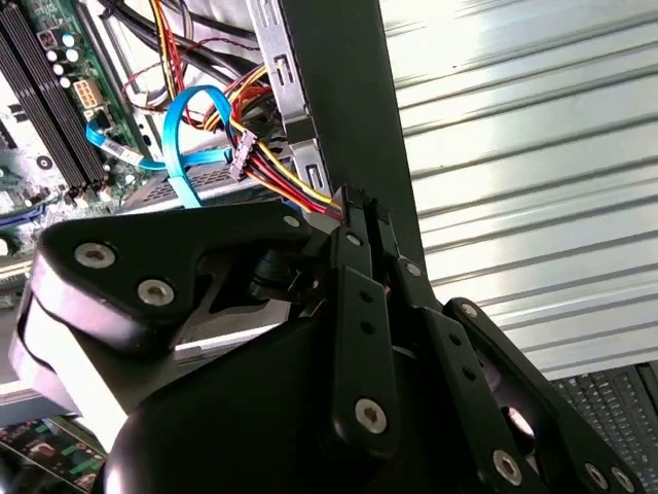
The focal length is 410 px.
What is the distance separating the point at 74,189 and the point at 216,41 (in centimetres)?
16.7

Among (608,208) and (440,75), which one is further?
(608,208)

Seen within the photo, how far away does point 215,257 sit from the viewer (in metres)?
0.095

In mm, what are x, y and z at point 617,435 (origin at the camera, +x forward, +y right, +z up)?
(564, 406, -267)

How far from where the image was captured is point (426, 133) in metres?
0.347

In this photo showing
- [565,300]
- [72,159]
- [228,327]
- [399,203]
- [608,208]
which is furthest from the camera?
[565,300]

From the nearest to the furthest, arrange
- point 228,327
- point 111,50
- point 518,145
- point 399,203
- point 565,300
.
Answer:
point 399,203 < point 228,327 < point 111,50 < point 518,145 < point 565,300

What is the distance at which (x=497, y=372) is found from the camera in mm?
106

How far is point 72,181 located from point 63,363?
1.033 feet

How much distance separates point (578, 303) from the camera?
0.436 meters

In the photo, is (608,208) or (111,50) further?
(608,208)

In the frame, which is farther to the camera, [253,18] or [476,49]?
[476,49]

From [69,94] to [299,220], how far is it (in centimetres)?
28.4

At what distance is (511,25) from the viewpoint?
308 millimetres

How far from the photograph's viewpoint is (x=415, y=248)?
0.197 m

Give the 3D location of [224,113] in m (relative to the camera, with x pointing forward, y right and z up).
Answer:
(0.220, -0.056, 0.071)

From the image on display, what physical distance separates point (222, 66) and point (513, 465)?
0.255 meters

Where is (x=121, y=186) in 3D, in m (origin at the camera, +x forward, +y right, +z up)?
(0.341, -0.174, 0.049)

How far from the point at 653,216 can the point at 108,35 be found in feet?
1.647

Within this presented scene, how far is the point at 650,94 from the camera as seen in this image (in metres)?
0.334

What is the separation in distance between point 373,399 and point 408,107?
0.307 metres

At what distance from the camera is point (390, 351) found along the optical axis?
8.2 centimetres

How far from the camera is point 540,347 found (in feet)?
1.520
